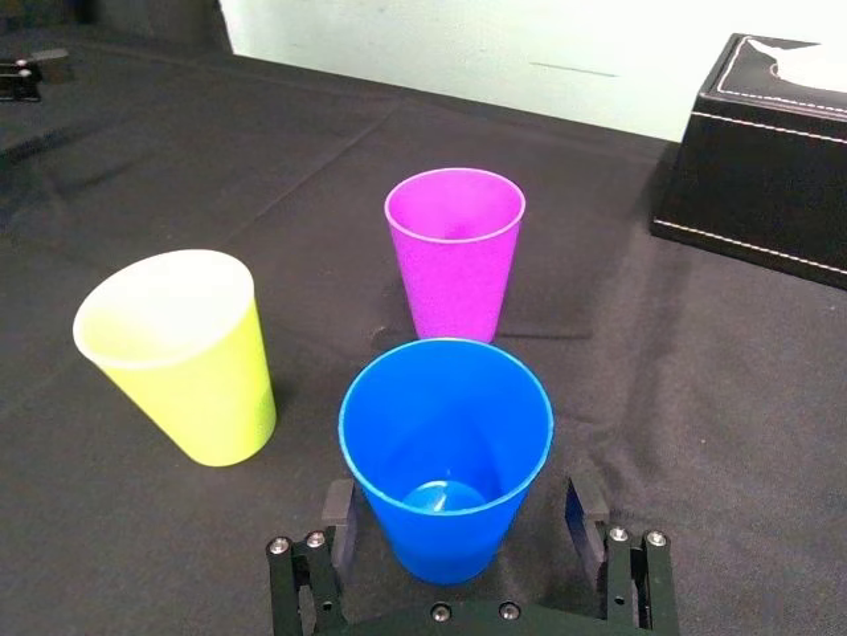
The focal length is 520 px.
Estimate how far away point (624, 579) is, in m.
0.14
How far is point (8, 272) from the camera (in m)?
0.34
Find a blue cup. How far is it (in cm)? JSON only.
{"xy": [445, 424], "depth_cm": 20.6}
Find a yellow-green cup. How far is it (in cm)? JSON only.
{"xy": [168, 327], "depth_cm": 22.4}
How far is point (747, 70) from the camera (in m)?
0.31
